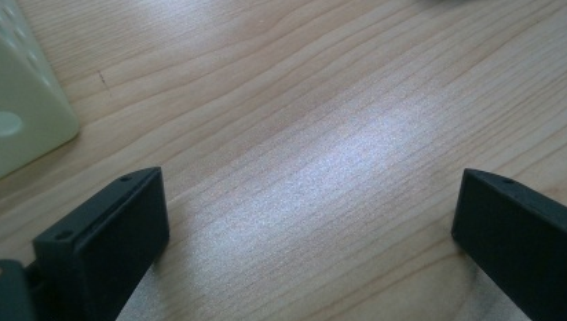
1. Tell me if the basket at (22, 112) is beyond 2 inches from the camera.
yes
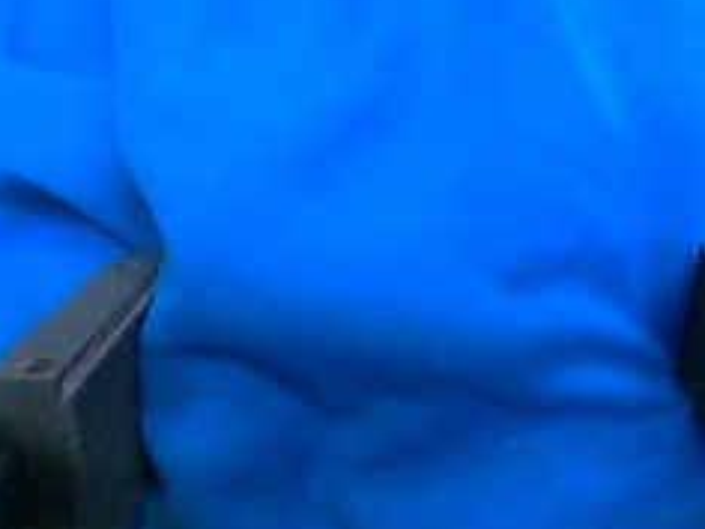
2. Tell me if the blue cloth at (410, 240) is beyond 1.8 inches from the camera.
yes
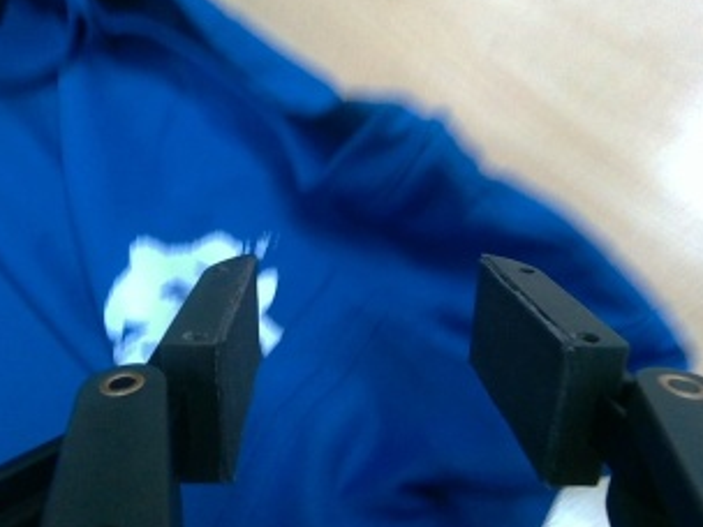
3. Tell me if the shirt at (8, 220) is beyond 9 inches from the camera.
no
